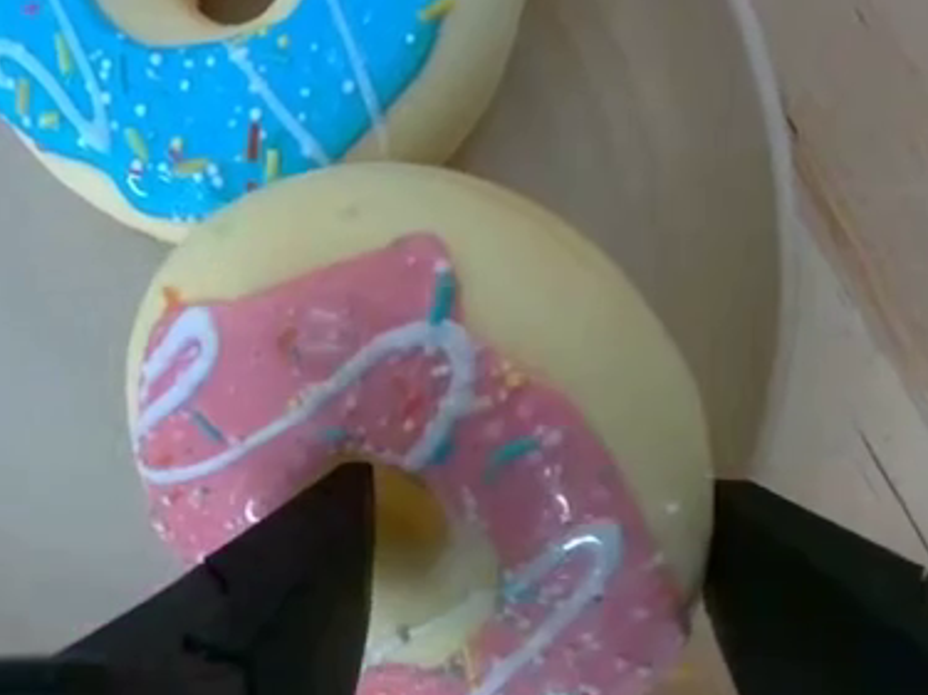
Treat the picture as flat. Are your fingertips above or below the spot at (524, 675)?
The fingertips appear above the spot at (524, 675) in the picture.
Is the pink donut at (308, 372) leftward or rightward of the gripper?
To center on the pink donut at (308, 372), the arm must translate left.
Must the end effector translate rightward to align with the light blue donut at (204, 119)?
no
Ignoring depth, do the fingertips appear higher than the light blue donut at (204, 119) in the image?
No.
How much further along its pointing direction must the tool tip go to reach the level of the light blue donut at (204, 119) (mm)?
Along where the gripper points, the separation between its tips and the light blue donut at (204, 119) is 15mm.
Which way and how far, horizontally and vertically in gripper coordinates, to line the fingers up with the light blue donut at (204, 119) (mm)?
Aligning the claw with the light blue donut at (204, 119) in the gripper's frame takes 46mm left and 50mm up.
